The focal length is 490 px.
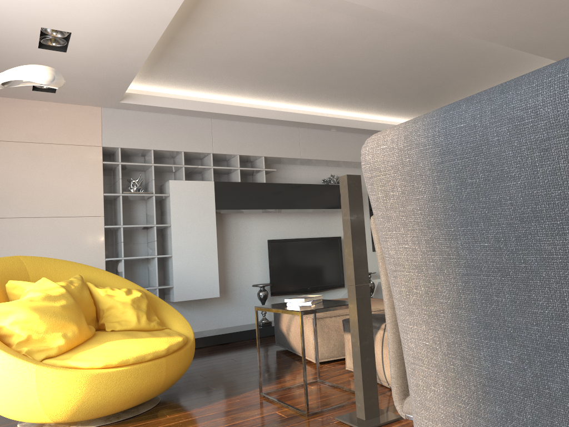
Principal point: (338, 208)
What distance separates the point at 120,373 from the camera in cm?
264

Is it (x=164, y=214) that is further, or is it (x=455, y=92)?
(x=455, y=92)

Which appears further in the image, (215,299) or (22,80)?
(215,299)

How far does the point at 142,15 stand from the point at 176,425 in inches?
99.6

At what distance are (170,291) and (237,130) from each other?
6.42 feet

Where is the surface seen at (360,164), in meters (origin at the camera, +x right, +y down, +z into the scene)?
(0.31, -0.61, 6.87)

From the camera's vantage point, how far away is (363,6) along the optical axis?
12.0ft

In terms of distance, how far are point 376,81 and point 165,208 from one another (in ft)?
8.80

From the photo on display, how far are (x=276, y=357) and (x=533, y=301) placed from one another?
420cm

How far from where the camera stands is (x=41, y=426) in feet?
9.02

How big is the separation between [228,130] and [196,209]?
100 centimetres

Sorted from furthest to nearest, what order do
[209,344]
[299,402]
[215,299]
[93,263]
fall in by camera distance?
[215,299]
[209,344]
[93,263]
[299,402]

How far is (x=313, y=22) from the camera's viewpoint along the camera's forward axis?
3855mm

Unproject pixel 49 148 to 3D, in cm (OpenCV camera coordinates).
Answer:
(-272, -57, 461)

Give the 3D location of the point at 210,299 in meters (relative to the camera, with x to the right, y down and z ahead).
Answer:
(-1.49, 1.05, 5.67)

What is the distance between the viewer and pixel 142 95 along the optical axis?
493 cm

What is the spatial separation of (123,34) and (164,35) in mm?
505

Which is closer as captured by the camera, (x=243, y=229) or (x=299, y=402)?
(x=299, y=402)

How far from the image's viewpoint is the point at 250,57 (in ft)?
14.5

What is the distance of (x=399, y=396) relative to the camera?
53.4 inches

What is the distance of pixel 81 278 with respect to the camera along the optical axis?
134 inches

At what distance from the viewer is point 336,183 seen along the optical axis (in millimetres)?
6518

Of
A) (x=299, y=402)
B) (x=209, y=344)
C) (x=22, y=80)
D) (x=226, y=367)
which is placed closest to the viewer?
(x=22, y=80)
